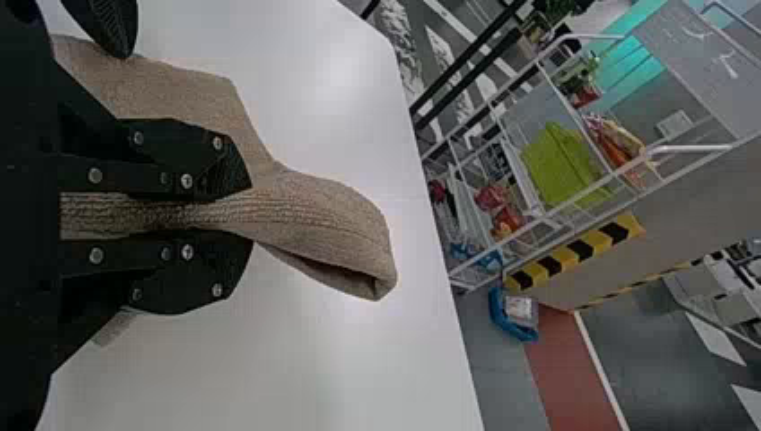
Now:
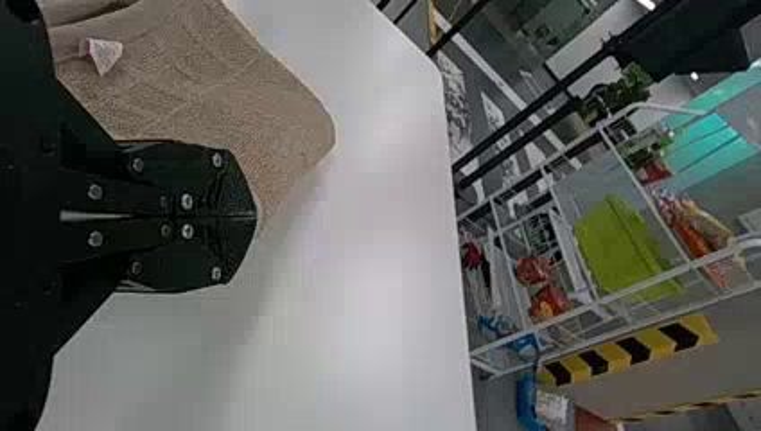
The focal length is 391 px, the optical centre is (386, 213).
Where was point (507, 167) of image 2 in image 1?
[460, 101]
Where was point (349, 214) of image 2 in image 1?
[355, 187]
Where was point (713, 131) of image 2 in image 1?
[631, 52]
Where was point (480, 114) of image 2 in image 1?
[427, 48]
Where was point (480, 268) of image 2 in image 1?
[445, 201]
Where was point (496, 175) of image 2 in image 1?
[451, 111]
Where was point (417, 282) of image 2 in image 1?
[406, 225]
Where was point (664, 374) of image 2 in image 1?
[607, 265]
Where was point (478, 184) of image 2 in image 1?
[434, 122]
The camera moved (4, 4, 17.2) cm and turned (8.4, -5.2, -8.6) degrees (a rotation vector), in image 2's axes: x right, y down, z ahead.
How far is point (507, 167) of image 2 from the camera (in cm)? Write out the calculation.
In image 1: (460, 101)
Lens distortion: small
With the camera's turn undone = (460, 101) rotated by (-8.4, 5.2, 8.6) degrees = (506, 174)
Shift in y = 174 − 167 = 7 px, too small to triangulate
Depth ≈ 366.4 cm
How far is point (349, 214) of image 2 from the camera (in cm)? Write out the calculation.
In image 1: (355, 187)
Lens distortion: small
With the camera's turn undone = (355, 187) rotated by (-8.4, 5.2, 8.6) degrees = (390, 243)
Shift in x = 390 − 349 = 41 px
Pixels from centre = 390 − 386 = 4 px
Depth = (focal length × move right − pixels from centre × move ahead) ÷ shift = (391 × 4 − 4 × 17.2) ÷ 41 = (1564 − 68.8) ÷ 41 = 1495.2 ÷ 41 = 36.5 cm
